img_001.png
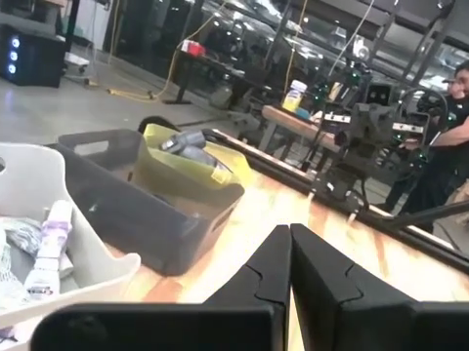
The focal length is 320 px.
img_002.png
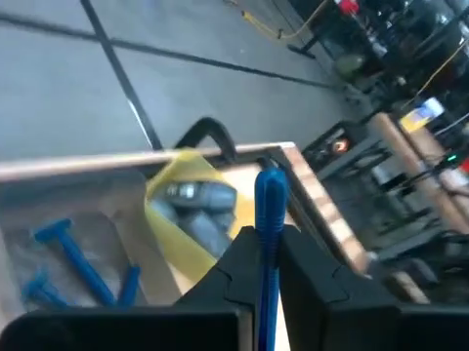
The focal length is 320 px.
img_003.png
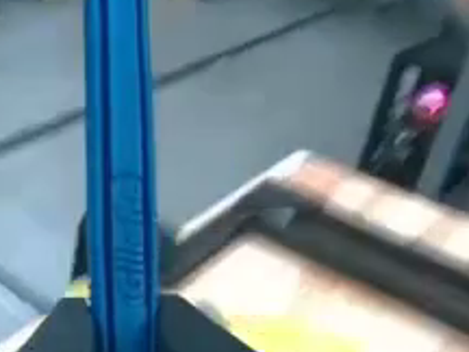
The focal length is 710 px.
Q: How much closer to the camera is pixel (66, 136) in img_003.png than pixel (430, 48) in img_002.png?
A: 94.2 cm
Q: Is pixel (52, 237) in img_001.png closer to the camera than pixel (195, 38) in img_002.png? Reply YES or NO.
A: YES
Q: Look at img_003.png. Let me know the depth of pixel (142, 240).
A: About 9.7 cm
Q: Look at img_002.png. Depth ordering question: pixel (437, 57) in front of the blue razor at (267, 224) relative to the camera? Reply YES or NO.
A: NO
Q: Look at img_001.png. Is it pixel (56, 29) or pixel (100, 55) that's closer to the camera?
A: Pixel (56, 29)
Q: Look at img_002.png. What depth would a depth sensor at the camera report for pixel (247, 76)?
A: About 295.0 cm
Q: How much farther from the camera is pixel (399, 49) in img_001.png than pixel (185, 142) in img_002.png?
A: 354.0 cm
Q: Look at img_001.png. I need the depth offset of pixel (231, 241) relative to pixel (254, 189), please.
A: About -20.7 cm
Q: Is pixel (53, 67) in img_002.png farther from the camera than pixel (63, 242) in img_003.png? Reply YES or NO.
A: NO
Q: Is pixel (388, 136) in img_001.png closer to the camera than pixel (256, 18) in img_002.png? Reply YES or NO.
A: YES
